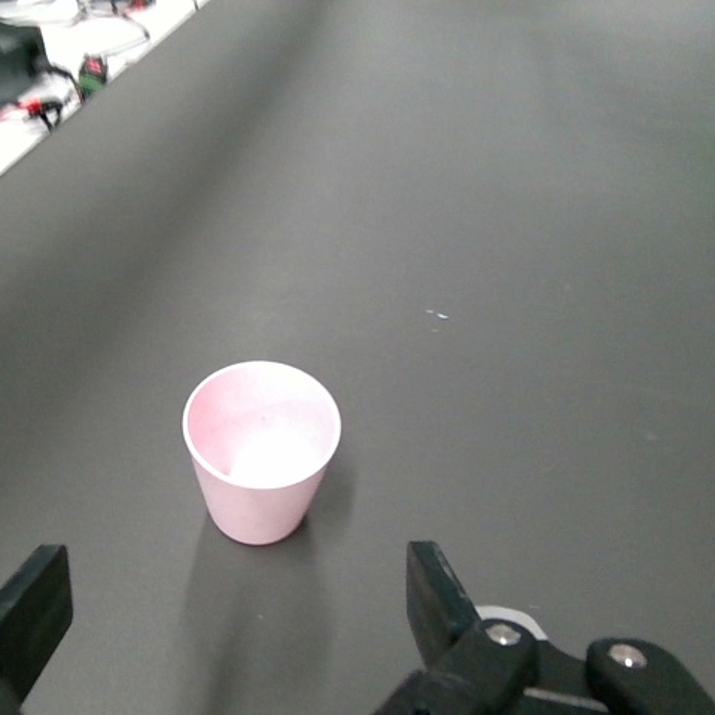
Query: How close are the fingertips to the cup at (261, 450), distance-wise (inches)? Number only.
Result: 6.9
